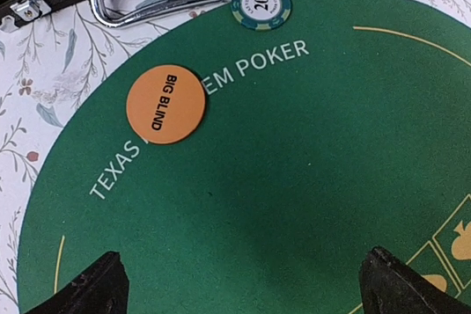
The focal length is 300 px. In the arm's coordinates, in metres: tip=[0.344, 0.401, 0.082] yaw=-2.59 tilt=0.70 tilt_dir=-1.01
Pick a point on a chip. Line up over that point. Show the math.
Chip: at (261, 5)
Where the gripper would land: (244, 240)
Error right in the image ≈ 0.014 m
Error up in the image ≈ 0.145 m
Image right, in the arm's axes = (cos(yaw), sin(yaw)) = (cos(-2.59), sin(-2.59)) = (-0.852, -0.524)
Image up, in the arm's axes = (-sin(yaw), cos(yaw)) = (0.524, -0.852)
Move = error right * image right + error up * image up = 0.014 * (-0.852, -0.524) + 0.145 * (0.524, -0.852) = (0.064, -0.131) m
Target = tip + move = (0.344, 0.401) + (0.064, -0.131) = (0.408, 0.270) m
Length of the move = sqrt(0.064^2 + (-0.131)^2) = 0.146 m
Already lined up (within 0.02 m)? 0.146 >= 0.02, so no
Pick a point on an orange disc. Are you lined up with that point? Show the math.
Orange disc: at (166, 96)
Where the gripper would land: (244, 240)
Error right in the image ≈ -0.045 m
Error up in the image ≈ 0.084 m
Image right, in the arm's axes = (cos(yaw), sin(yaw)) = (cos(-2.59), sin(-2.59)) = (-0.852, -0.524)
Image up, in the arm's axes = (-sin(yaw), cos(yaw)) = (0.524, -0.852)
Move = error right * image right + error up * image up = -0.045 * (-0.852, -0.524) + 0.084 * (0.524, -0.852) = (0.082, -0.048) m
Target = tip + move = (0.344, 0.401) + (0.082, -0.048) = (0.426, 0.353) m
Length of the move = sqrt(0.082^2 + (-0.048)^2) = 0.095 m
Lined up (within 0.02 m)? 0.095 >= 0.02, so no
